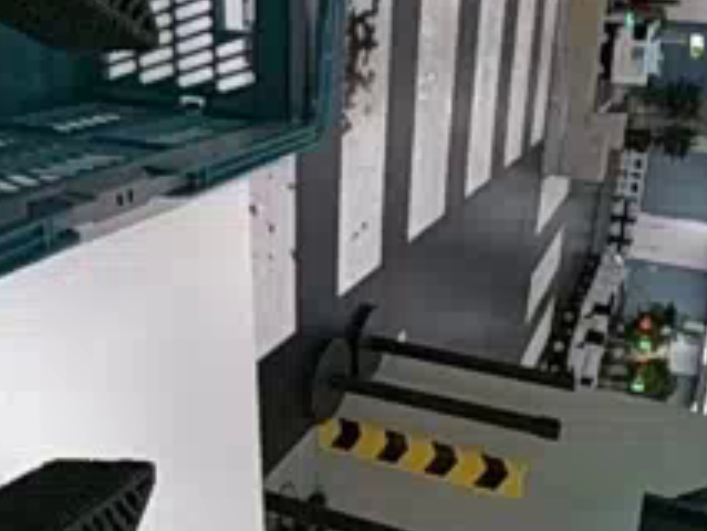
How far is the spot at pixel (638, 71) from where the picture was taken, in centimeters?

Depth: 836.5 centimeters.

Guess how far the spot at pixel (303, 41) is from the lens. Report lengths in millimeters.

It's about 383 millimeters away.

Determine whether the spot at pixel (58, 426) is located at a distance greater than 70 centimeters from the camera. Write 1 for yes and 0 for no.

0

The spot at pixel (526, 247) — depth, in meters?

6.399 meters from the camera.

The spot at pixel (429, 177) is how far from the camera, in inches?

About 137.7 inches.

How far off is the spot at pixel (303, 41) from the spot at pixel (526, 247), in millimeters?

roughly 6225 millimeters

